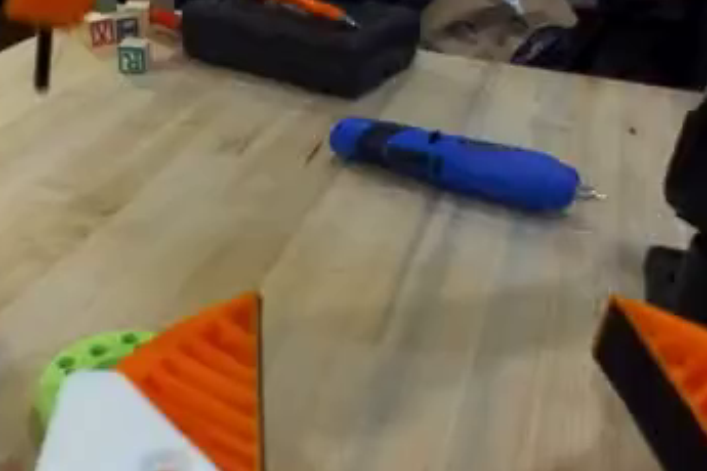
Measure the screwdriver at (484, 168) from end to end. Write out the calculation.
True span ≈ 23.0 cm
Endpoints: (333, 131), (599, 197)
Apparent span = √((599 − 333)² + (197 − 131)²) = 274 px
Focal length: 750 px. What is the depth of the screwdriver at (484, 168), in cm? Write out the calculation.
Depth = focal length × true span ÷ apparent span = 750 × 23.0 ÷ 274 = 63.0 cm
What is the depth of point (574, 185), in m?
0.570
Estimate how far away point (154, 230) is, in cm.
55.6
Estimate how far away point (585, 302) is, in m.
0.500
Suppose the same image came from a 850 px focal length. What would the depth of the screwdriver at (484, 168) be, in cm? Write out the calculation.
Depth = focal length × true span ÷ apparent span = 850 × 23.0 ÷ 274 = 71.4 cm
